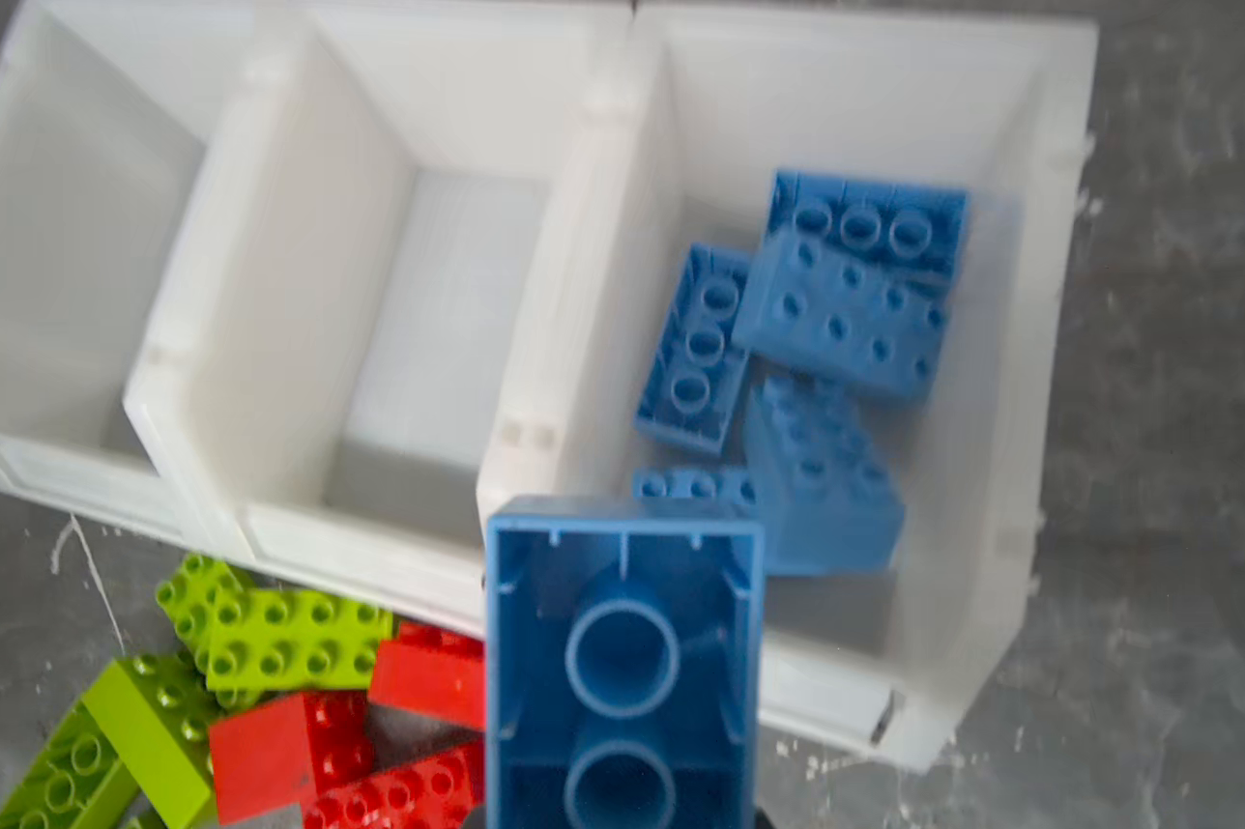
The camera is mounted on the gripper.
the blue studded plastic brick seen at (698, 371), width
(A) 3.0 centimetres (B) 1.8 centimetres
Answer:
A
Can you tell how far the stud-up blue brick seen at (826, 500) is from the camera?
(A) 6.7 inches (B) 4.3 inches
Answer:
A
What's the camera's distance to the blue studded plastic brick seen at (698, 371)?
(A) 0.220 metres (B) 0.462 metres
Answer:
A
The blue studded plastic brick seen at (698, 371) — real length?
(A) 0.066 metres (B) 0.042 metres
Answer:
A
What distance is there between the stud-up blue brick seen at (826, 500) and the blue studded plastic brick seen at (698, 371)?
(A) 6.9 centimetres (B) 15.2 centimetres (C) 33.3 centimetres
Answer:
A
